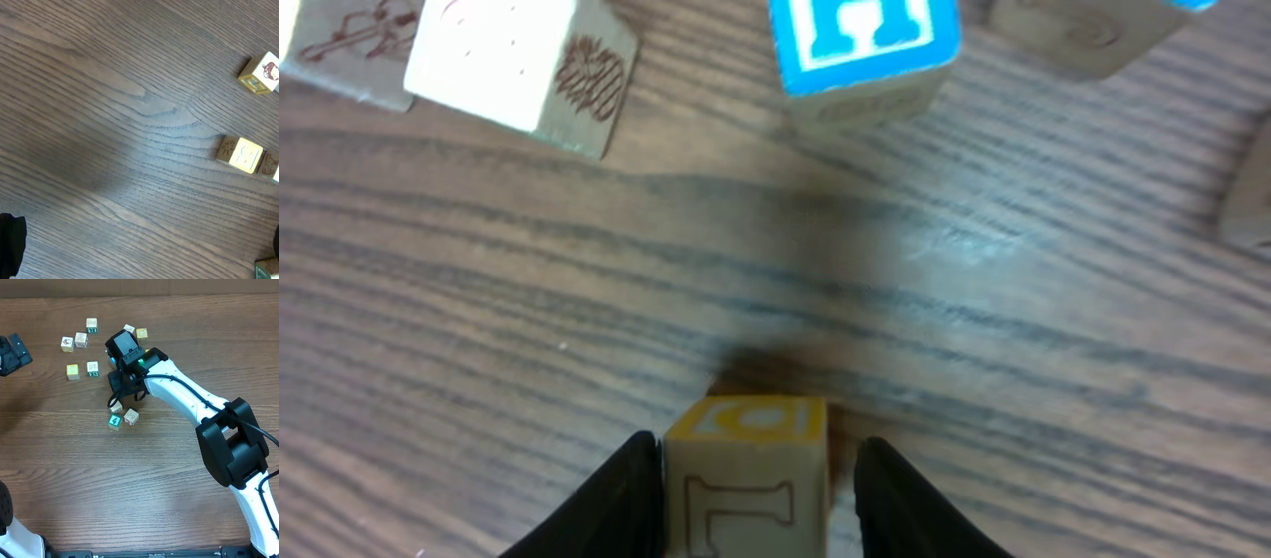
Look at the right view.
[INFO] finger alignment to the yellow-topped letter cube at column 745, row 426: Left: 0.4 cm / up: 0.7 cm
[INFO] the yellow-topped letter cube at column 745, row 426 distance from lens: 9.4 cm
